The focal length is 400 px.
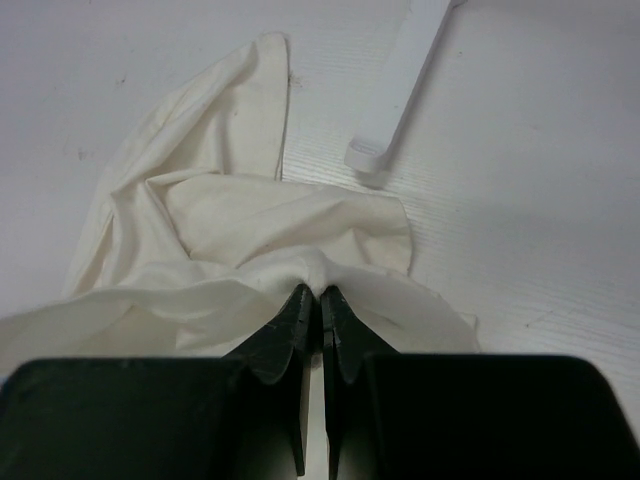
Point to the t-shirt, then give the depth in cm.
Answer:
[200,220], 34.0 cm

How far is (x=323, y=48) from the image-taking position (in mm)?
352

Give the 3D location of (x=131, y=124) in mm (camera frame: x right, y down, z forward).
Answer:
(-189, -116, 399)

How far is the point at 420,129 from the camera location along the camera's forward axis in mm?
311

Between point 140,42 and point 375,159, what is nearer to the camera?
point 375,159

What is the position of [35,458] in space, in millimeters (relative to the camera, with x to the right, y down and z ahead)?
(-21, 16, 29)

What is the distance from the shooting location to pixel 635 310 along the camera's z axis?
248 mm

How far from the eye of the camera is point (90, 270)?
14.73 inches

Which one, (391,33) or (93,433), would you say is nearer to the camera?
(93,433)

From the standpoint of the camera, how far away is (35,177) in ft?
1.39

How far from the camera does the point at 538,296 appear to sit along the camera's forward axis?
0.869 ft

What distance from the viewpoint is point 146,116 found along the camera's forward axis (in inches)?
15.30

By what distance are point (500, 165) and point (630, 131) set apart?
0.282ft

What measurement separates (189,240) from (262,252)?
7.4 centimetres

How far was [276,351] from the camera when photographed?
84 mm

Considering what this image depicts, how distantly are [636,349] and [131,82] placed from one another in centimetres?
48.7

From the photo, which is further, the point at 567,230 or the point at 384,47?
the point at 384,47

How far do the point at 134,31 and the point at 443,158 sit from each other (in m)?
0.36
